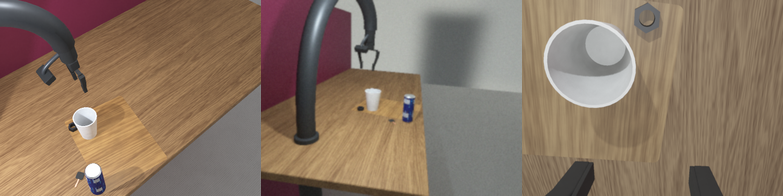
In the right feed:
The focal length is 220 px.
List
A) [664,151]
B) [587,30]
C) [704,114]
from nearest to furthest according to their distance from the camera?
1. [587,30]
2. [704,114]
3. [664,151]

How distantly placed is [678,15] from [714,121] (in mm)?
179

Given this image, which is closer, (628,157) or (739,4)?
(739,4)

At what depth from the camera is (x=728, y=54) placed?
0.326m

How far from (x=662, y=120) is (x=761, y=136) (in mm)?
176

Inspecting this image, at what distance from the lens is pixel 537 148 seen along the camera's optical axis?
0.375m

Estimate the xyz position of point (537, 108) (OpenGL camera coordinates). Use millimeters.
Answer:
(-178, -16, -345)

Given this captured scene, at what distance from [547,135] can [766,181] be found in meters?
0.411

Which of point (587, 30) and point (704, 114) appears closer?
point (587, 30)

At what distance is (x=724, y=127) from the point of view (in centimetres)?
37.7

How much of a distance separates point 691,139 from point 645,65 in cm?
15.3

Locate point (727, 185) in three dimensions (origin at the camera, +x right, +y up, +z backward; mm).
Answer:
(144, -169, -432)

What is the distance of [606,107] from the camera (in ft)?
1.150

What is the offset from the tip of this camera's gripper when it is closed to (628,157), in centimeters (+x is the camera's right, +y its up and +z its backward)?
(-3.6, -6.1, -26.2)

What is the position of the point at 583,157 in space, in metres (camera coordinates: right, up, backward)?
(-0.118, -0.102, -0.387)

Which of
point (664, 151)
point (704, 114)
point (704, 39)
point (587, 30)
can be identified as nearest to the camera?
point (587, 30)

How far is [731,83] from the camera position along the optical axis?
34.5cm

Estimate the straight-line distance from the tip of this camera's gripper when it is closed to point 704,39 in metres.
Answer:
0.237

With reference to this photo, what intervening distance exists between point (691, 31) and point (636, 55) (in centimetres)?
8.4

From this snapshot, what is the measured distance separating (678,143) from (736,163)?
4.71 inches

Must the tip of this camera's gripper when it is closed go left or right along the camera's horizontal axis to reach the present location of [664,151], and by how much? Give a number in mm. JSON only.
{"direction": "right", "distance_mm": 27}

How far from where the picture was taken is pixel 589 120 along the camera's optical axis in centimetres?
35.8

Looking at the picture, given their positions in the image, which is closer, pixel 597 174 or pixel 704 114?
pixel 704 114

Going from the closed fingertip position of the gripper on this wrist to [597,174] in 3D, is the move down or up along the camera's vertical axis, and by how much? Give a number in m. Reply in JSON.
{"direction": "down", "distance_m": 0.096}

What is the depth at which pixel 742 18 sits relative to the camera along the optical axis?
306 mm

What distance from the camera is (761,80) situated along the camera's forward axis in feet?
1.133

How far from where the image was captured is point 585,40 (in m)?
0.302
